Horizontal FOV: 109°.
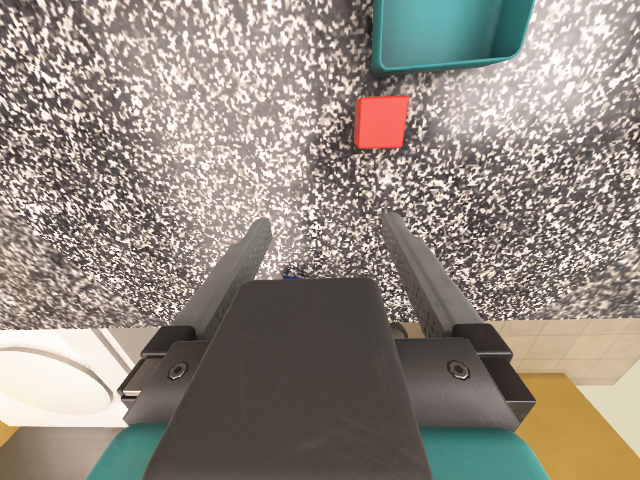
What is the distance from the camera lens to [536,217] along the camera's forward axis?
1.126 feet

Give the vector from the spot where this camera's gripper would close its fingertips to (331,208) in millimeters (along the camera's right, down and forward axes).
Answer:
(13, -37, 179)

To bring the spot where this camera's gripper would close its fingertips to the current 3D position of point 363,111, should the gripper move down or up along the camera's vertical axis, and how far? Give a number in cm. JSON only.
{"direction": "up", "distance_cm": 12.4}

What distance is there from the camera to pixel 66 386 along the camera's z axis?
0.71m

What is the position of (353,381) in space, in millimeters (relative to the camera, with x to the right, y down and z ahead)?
(5, 19, 31)

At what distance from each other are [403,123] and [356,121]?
54 millimetres

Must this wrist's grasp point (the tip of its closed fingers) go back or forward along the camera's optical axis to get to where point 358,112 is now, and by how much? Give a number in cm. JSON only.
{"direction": "forward", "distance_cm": 8.0}

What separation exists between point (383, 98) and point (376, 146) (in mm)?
46

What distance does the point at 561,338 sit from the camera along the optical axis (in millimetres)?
1785

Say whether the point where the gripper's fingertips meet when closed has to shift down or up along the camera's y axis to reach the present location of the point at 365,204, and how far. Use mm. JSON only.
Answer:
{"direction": "up", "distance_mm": 43}

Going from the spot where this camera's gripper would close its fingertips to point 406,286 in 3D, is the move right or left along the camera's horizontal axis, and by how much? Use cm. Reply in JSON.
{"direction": "right", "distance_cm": 3.8}

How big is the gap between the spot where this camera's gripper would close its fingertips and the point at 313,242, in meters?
0.21

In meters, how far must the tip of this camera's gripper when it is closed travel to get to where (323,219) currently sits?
0.19

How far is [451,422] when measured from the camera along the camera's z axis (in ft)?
0.14

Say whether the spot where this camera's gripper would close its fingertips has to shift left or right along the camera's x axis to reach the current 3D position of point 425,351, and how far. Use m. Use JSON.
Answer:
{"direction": "right", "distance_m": 0.022}

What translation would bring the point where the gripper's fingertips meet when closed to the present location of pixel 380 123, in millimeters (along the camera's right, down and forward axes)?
(60, -114, 76)

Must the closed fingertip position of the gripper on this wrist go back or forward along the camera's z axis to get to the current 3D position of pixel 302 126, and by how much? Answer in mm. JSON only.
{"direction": "forward", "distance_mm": 125}

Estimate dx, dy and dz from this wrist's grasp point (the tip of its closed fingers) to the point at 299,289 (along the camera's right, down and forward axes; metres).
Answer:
(-0.008, 0.021, -0.121)

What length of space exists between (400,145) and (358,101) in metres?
0.07

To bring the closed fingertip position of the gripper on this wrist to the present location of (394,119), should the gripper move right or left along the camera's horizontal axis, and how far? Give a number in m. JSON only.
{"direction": "right", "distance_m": 0.075}
